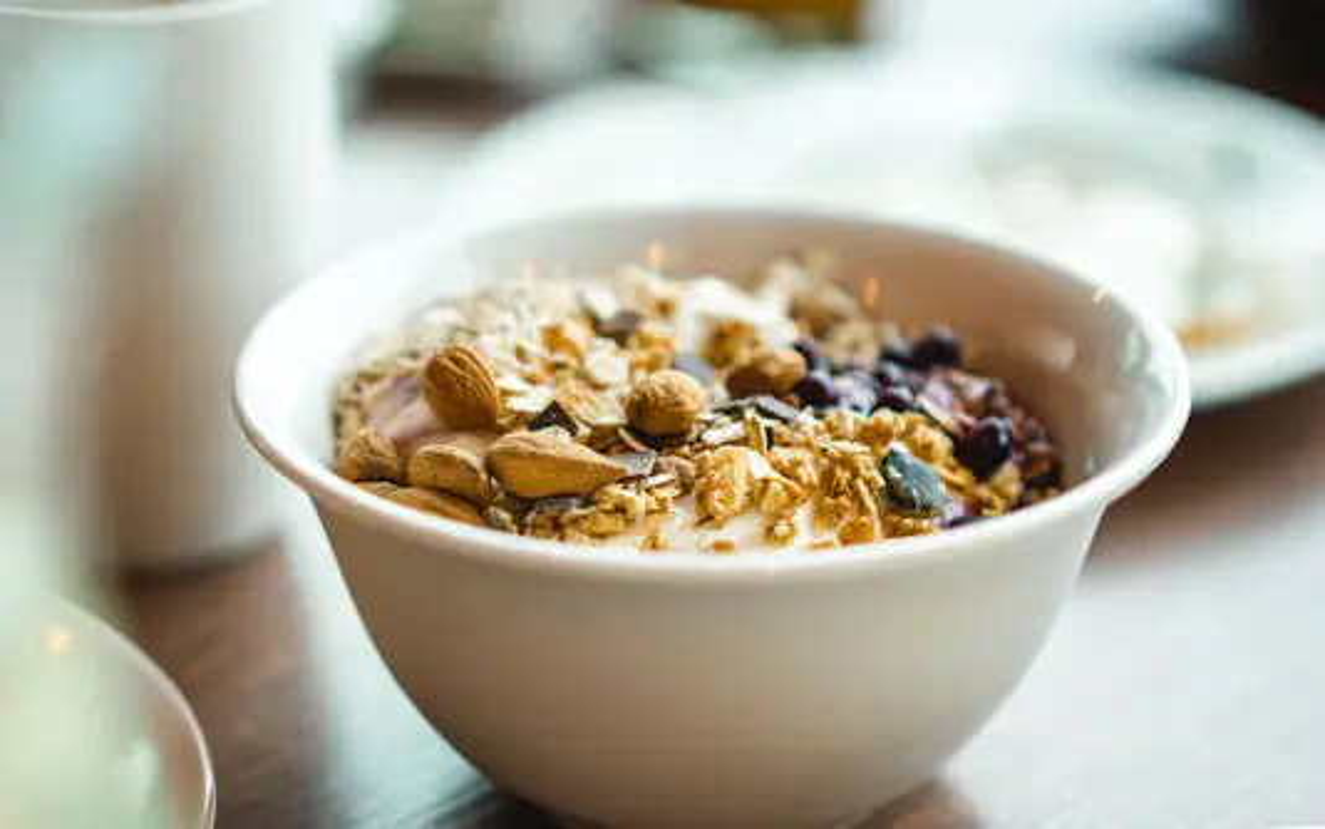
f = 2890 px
The distance from the camera to the spot at pixel (202, 512) is 23.0 in.
The z-distance from the camera to the almond at (549, 465) is 18.8 in.
Between the bowl rim at (695, 564) and the spot at pixel (256, 579), the nearer to the camera turns out to be the bowl rim at (695, 564).
The spot at pixel (790, 301) lies at roughly 22.4 in from the camera.
The spot at pixel (681, 601) appears at a camera distance of 17.5 in.
The actual distance between the bowl rim at (695, 564) and the almond at (549, 465) is close to 1.9 in.
